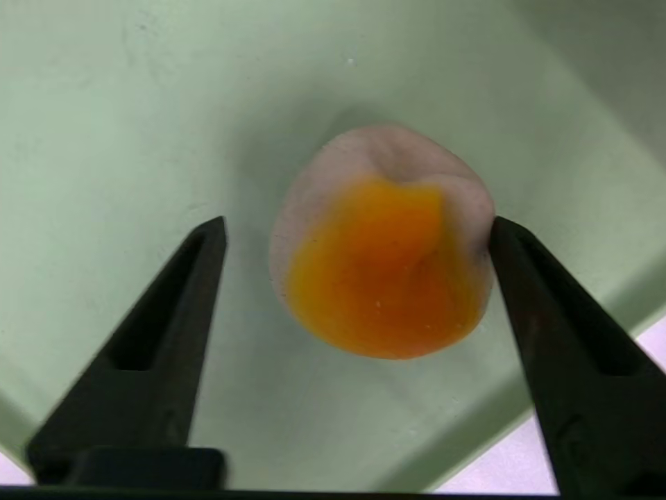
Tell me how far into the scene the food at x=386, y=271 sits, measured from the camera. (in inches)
4.1 inches
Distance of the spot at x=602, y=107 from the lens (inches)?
5.2 inches
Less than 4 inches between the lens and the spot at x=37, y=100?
No
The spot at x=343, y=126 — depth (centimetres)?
13.9 centimetres
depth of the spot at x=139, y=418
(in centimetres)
6.5 centimetres
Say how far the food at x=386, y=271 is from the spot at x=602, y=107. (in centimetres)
8.5 centimetres
